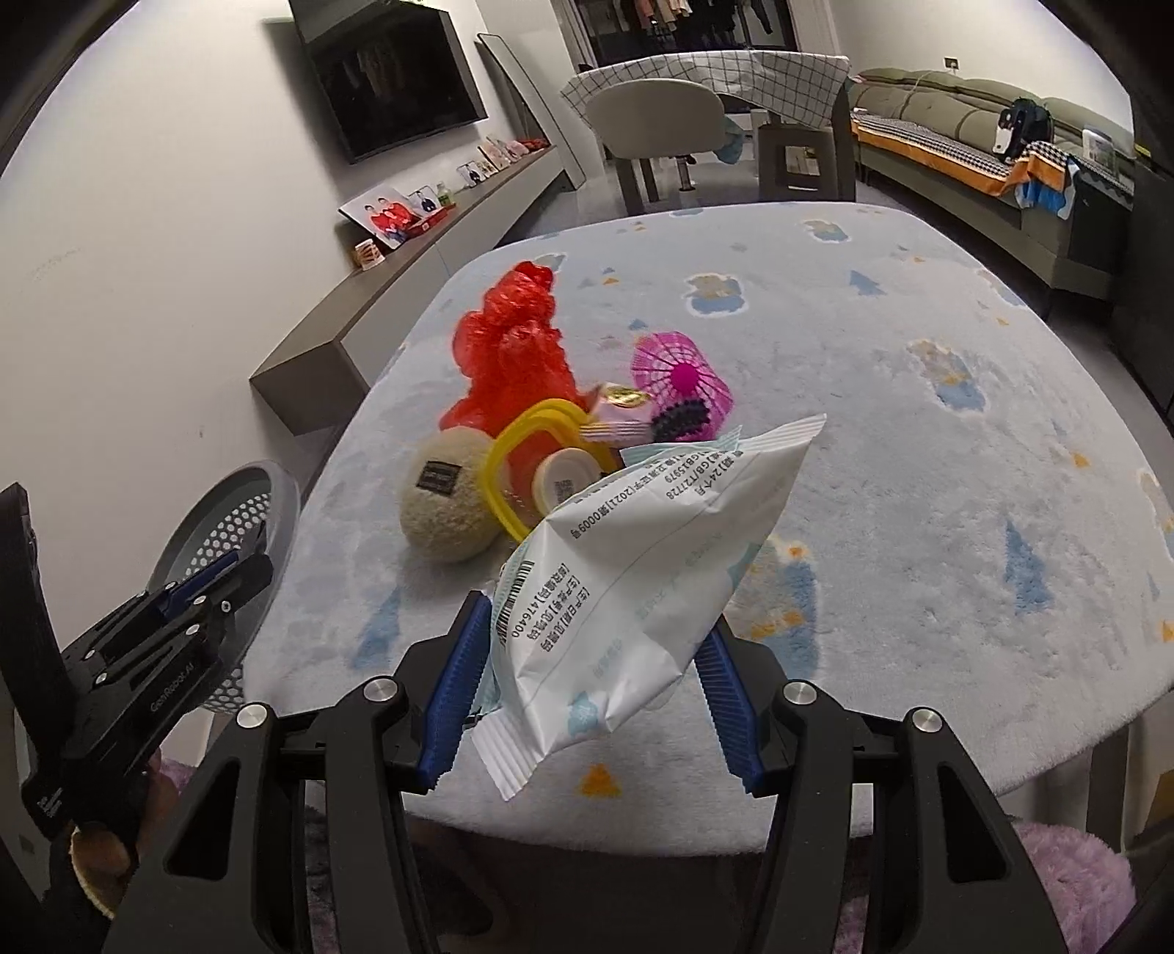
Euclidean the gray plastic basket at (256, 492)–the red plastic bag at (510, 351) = 14.3 in
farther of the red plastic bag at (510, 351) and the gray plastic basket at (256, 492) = the gray plastic basket
